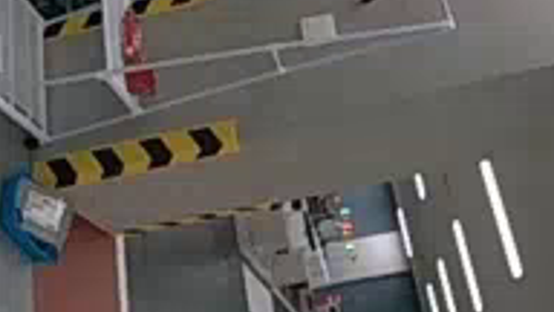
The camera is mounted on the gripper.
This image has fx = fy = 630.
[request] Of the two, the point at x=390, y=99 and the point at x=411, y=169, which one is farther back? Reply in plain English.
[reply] The point at x=411, y=169 is further away.
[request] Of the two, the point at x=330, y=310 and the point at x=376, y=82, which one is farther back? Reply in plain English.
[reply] The point at x=330, y=310 is further away.
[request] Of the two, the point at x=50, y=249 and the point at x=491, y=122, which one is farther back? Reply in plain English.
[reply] The point at x=491, y=122 is further away.
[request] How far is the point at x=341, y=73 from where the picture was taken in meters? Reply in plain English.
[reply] That's 2.28 m.
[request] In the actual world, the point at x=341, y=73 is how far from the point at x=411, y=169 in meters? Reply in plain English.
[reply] Around 0.74 m.
